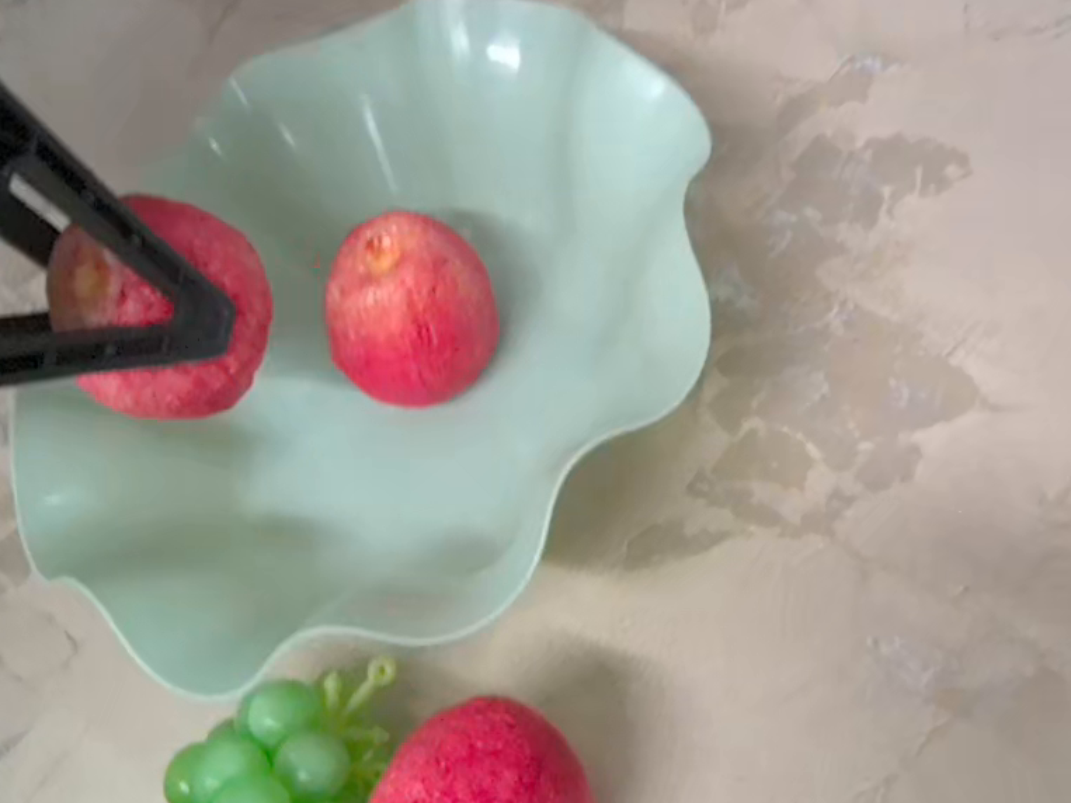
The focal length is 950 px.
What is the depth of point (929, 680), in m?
0.253
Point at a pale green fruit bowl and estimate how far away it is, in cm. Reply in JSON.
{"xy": [291, 518], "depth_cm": 32.3}
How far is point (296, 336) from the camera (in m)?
0.359
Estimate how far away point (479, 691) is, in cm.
28.5
